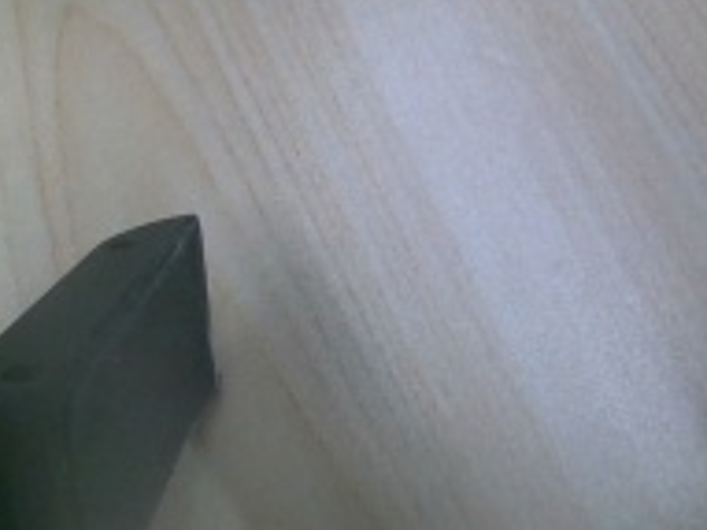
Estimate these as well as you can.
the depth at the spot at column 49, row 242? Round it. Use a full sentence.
The spot at column 49, row 242 is at a depth of 12 centimetres.
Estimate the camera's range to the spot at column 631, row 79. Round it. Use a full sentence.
The range from the camera to the spot at column 631, row 79 is 11 centimetres.
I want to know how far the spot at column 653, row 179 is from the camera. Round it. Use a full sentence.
Looking through the camera, the spot at column 653, row 179 is about 11 centimetres away.
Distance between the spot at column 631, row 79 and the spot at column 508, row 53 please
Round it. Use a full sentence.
The segment joining the spot at column 631, row 79 and the spot at column 508, row 53 has a length of 2 centimetres.
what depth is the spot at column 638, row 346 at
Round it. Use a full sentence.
The scene depth at the spot at column 638, row 346 is 10 centimetres.
